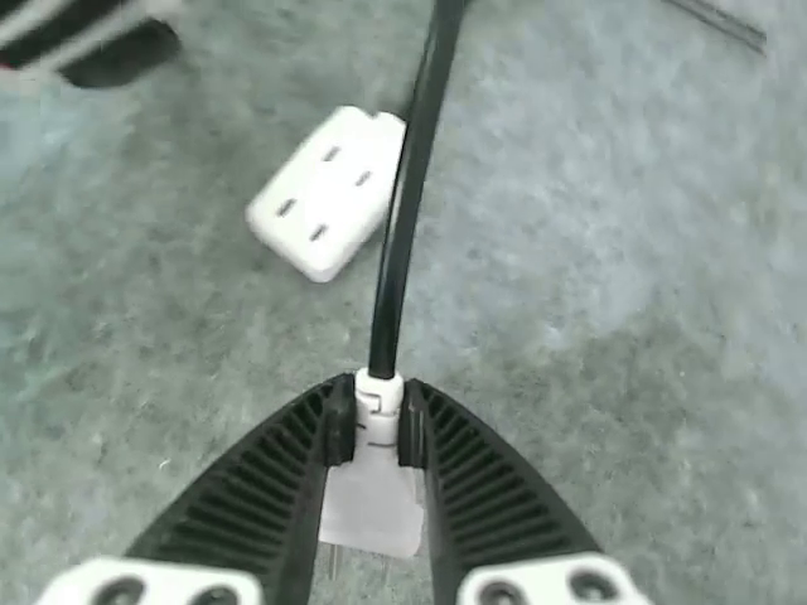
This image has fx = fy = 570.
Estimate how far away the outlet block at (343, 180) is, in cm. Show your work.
Physical size ≈ 5.9 cm
Edge pixels: (280, 254), (398, 117)
Size in pixels = √((398 - 280)² + (254 - 117)²) = 181 px
Distance from the camera = focal length × physical size / size in pixels = 570 × 5.9 / 181 = 18.6 cm
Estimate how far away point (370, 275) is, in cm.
19.5
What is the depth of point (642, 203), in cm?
20.3
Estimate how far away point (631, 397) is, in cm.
19.8
